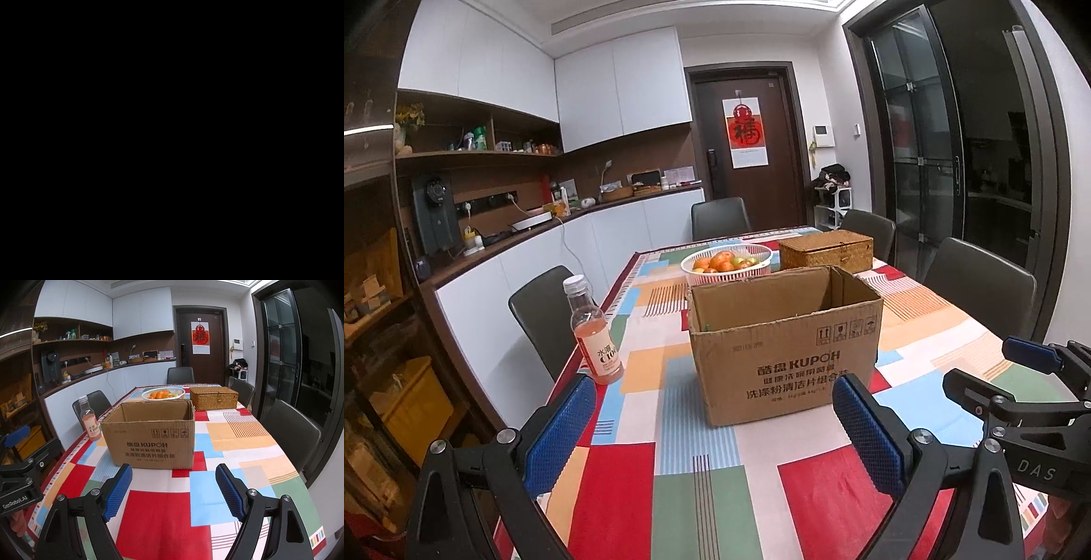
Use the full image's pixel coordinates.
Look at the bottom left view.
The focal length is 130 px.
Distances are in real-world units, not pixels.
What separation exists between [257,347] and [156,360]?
62.95 inches

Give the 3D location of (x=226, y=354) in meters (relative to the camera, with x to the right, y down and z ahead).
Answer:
(0.953, -1.341, 2.010)

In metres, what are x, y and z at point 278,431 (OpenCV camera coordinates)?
(0.507, 0.014, 0.500)

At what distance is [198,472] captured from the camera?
339 mm

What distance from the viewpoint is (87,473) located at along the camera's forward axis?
0.340 m

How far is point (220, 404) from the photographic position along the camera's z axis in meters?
0.674

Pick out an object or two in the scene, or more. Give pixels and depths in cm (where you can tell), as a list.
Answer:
- patchwork tablecloth (163, 517): 23.4 cm
- wicker box (214, 398): 65.3 cm
- pink drink bottle (90, 420): 45.7 cm
- fruit basket (163, 393)
- open cardboard box (150, 437): 29.8 cm

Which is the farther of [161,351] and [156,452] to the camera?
[161,351]

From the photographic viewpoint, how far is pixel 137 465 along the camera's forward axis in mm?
354

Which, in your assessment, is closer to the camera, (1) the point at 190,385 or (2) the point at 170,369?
(1) the point at 190,385

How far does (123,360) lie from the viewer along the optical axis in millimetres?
2122

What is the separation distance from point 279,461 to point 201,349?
2433 mm

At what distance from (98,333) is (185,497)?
8.403 ft

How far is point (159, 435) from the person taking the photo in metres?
0.292

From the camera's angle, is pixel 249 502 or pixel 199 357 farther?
pixel 199 357

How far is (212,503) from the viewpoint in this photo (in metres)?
0.254

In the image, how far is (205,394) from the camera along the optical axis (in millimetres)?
639

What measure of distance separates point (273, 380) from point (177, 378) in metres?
1.366
